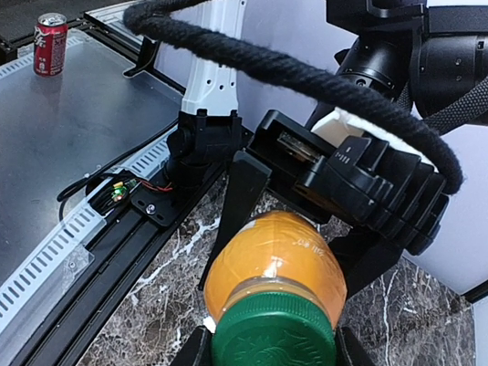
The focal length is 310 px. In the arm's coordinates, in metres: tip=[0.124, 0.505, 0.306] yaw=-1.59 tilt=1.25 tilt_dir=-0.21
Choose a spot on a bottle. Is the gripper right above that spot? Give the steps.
Bottle: pixel (276, 289)
Going straight down, the gripper lands at: (272, 342)
Gap right in the picture: about -0.007 m
Gap up in the picture: about 0.011 m
Picture right, in the arm's axes = (cos(yaw), sin(yaw)) = (cos(-1.59), sin(-1.59)) = (-0.019, -1.000)
Picture up, in the arm's axes = (-sin(yaw), cos(yaw)) = (1.000, -0.019)
Move = gap right * picture right + gap up * picture up = -0.007 * (-0.019, -1.000) + 0.011 * (1.000, -0.019) = (0.011, 0.007) m
Goal = tip + move = (0.124, 0.505) + (0.011, 0.007) = (0.135, 0.512) m
Distance to move = sqrt(0.011^2 + 0.007^2) = 0.013 m
Lined up (within 0.02 m)? 0.013 < 0.02, so yes
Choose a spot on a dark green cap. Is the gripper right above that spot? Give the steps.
Dark green cap: pixel (273, 346)
Going straight down, the gripper lands at: (272, 342)
Gap right in the picture: about -0.008 m
Gap up in the picture: about -0.006 m
Picture right, in the arm's axes = (cos(yaw), sin(yaw)) = (cos(-1.59), sin(-1.59)) = (-0.019, -1.000)
Picture up, in the arm's axes = (-sin(yaw), cos(yaw)) = (1.000, -0.019)
Move = gap right * picture right + gap up * picture up = -0.008 * (-0.019, -1.000) + (-0.006) * (1.000, -0.019) = (-0.006, 0.008) m
Goal = tip + move = (0.124, 0.505) + (-0.006, 0.008) = (0.118, 0.513) m
Distance to move = sqrt((-0.006)^2 + 0.008^2) = 0.010 m
Lined up (within 0.02 m)? 0.010 < 0.02, so yes
